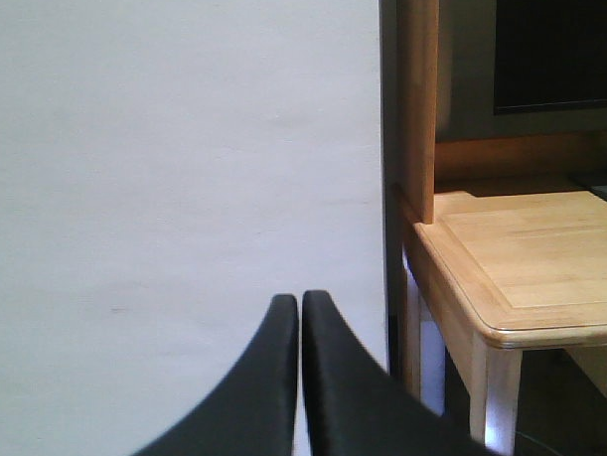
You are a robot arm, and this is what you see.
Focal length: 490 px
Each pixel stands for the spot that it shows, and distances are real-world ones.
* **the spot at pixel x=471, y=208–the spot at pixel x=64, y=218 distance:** 26.5 inches
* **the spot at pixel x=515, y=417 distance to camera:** 21.6 inches
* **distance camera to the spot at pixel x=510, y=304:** 22.0 inches
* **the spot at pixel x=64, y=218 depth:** 31.3 inches
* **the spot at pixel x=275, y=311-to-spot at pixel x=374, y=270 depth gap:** 28.7 inches
